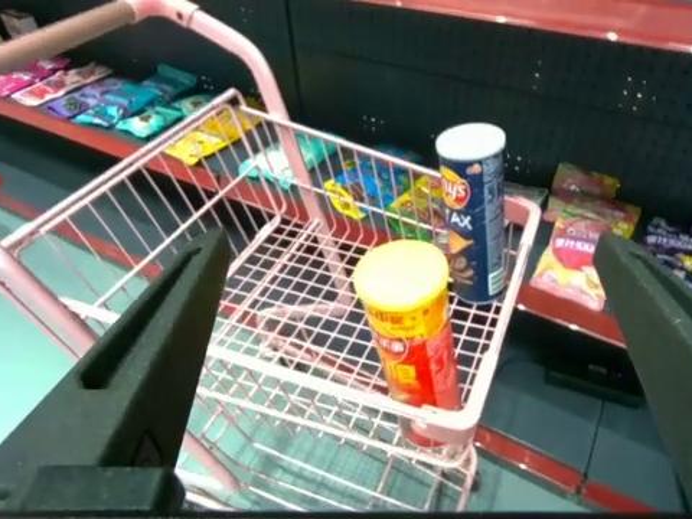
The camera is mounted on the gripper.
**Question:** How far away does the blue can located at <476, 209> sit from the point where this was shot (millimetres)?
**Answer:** 485 millimeters

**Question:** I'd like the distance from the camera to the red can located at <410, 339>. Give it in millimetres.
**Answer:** 342 millimeters

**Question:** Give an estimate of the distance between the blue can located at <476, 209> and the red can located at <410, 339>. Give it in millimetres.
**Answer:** 202 millimeters

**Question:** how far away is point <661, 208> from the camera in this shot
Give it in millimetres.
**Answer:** 823 millimeters

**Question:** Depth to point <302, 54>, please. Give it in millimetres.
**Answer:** 1040 millimeters

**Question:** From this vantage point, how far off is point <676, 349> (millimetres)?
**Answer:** 88 millimeters

